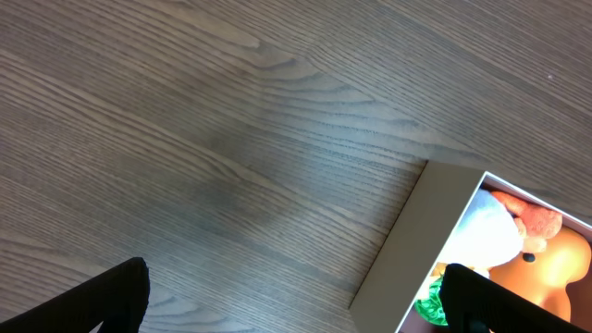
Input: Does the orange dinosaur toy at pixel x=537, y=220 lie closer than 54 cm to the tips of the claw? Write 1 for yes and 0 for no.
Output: 1
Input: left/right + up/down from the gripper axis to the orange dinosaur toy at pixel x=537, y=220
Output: 20.7 cm to the right; 8.0 cm down
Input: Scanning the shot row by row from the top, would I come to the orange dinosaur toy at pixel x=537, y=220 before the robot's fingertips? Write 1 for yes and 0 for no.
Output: 1
